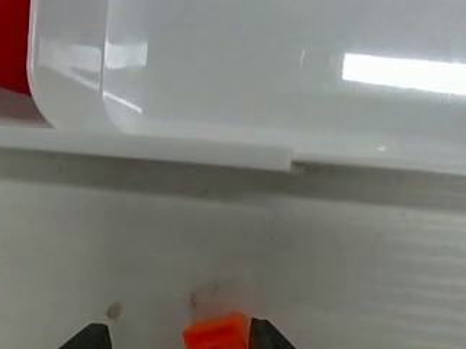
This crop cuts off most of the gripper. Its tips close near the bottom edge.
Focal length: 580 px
how far left-right is the small square orange lego @ 217,343 relative to the hand
Use metres.
Answer:
right by 0.010
The small square orange lego @ 217,343 is how far from the camera? Use metres. Just the number.
Answer:
0.158
